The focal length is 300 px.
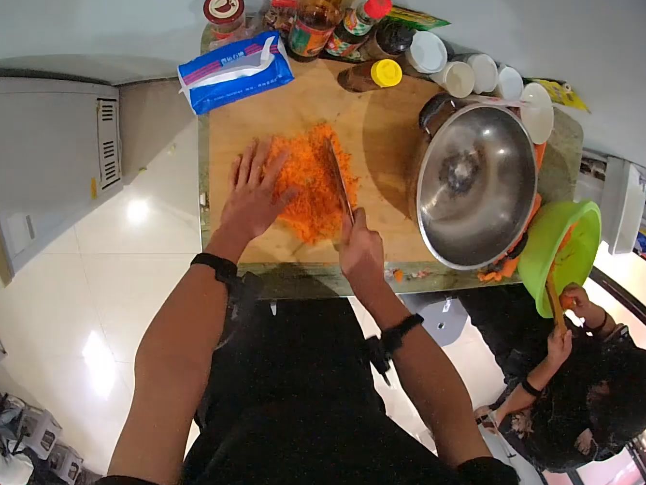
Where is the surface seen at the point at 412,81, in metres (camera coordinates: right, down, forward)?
(0.191, -0.326, 0.526)

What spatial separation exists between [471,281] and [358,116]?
0.592 m

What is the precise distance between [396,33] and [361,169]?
28.1 cm

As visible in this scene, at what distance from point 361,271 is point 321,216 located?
0.483ft

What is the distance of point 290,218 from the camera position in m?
0.559

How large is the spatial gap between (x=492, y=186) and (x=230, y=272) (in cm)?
61.1

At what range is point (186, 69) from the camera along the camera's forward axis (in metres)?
0.374

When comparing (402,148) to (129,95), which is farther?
(129,95)

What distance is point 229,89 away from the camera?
39.6cm

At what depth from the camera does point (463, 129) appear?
0.579 m

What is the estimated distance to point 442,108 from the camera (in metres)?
0.440

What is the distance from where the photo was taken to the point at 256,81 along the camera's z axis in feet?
1.321

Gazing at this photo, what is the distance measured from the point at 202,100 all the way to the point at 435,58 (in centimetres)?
42.5

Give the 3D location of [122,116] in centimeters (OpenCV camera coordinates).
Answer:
(-86.5, -57.6, 100.8)

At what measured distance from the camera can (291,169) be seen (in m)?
0.519

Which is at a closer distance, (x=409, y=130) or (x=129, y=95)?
(x=409, y=130)

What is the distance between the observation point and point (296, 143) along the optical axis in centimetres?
52.2

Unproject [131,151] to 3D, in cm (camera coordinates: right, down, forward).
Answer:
(-84.9, -42.3, 108.8)

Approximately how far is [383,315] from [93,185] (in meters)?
1.077

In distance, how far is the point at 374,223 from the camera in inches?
25.86
